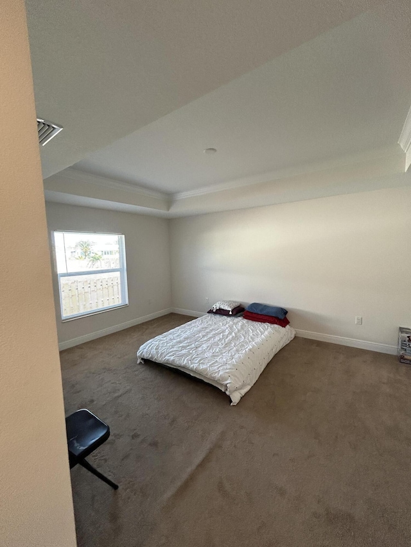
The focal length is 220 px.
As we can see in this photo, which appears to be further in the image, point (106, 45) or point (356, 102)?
point (356, 102)

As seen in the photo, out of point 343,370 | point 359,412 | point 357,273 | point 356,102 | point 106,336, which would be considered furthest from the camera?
point 106,336

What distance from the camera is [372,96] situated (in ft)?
5.20

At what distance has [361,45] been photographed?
3.93 feet

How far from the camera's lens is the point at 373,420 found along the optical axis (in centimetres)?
193

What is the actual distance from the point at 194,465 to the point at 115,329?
123 inches

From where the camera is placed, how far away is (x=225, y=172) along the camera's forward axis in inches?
122

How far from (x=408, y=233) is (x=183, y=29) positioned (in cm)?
340

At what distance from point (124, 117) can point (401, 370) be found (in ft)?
12.5

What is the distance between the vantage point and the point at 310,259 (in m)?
3.56

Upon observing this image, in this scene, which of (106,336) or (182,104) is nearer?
(182,104)

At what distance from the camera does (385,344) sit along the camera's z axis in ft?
10.2

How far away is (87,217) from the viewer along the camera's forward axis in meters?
3.69

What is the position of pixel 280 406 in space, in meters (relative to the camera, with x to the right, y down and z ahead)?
(0.72, 1.29, 2.14)

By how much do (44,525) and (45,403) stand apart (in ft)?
1.23

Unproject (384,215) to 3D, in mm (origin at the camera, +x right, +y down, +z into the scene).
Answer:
(2415, -778, 2979)

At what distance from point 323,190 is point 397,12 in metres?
2.04

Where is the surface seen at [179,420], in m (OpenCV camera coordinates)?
(-0.23, 1.33, 2.00)

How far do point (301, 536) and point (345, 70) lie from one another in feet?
8.83

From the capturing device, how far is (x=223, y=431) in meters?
1.87

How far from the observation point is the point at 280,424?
193 centimetres

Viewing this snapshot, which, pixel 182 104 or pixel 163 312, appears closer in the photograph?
pixel 182 104

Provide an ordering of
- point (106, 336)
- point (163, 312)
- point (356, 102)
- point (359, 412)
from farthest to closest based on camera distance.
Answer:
point (163, 312), point (106, 336), point (359, 412), point (356, 102)
